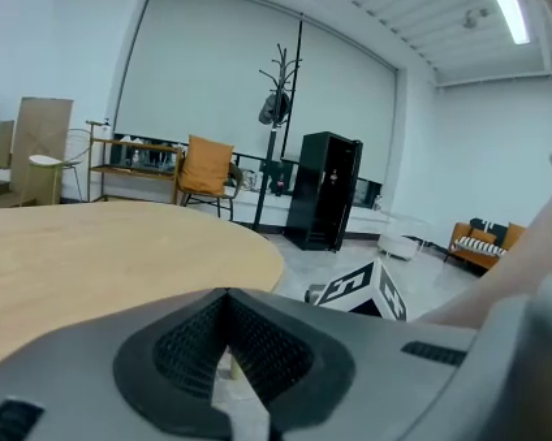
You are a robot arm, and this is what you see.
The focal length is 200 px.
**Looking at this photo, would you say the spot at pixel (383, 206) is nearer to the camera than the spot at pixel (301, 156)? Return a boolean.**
False

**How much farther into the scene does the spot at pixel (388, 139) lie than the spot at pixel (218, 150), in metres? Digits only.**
1.15

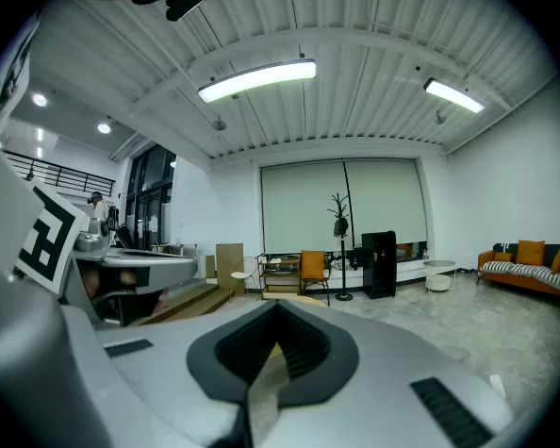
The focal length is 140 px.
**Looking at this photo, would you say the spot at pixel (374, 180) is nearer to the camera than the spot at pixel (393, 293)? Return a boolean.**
False

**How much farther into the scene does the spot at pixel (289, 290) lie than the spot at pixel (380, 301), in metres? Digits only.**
0.66

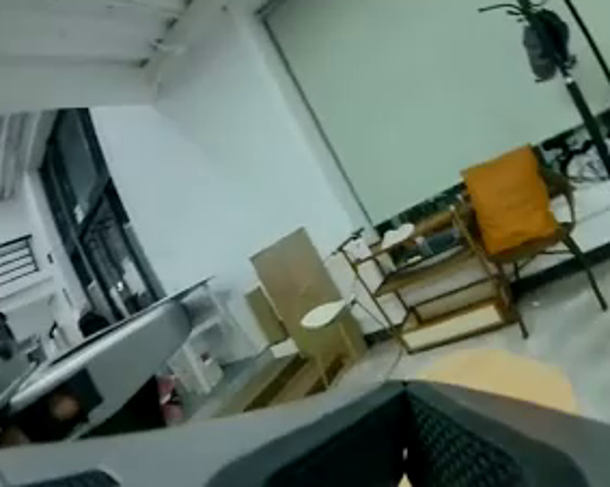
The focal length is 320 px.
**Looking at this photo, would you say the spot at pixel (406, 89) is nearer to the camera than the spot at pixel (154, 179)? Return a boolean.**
True

